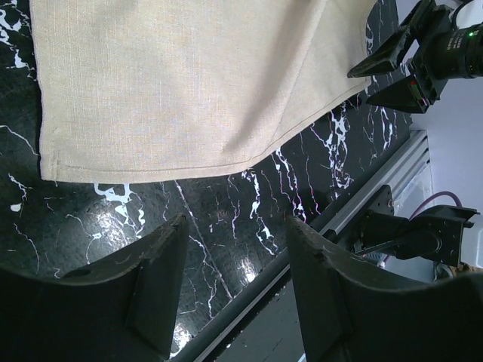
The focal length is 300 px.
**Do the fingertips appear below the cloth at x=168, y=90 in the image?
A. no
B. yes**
B

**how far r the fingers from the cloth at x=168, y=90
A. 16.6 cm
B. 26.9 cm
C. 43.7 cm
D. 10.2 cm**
A

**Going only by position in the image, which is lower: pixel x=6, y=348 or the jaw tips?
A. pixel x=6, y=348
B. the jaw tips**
A

